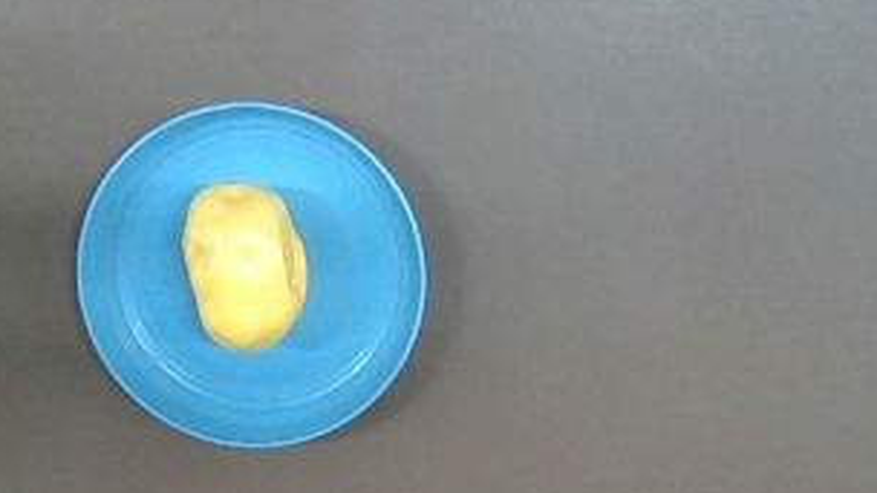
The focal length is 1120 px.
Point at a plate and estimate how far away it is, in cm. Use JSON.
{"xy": [287, 396], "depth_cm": 65.3}
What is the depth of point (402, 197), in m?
0.628
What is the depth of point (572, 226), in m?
0.644
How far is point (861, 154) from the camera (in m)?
0.633
